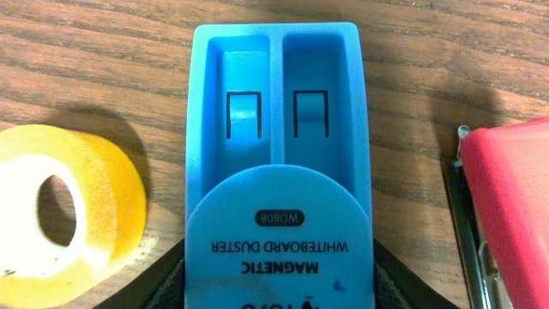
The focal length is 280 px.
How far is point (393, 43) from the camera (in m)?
0.104
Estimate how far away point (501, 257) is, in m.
0.074
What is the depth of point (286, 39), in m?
0.089
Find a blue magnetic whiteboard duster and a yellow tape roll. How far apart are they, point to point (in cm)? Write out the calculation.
Blue magnetic whiteboard duster: pixel (279, 129), depth ~ 8.4 cm
Yellow tape roll: pixel (64, 206), depth ~ 10.4 cm
Gap in the image plane ~ 8.5 cm
Depth gap = 10.4 - 8.4 = 2.0 cm
Total distance = sqrt(gap in the image plane**2 + depth gap**2) = sqrt(8.5**2 + 2.0**2) = 8.7 cm
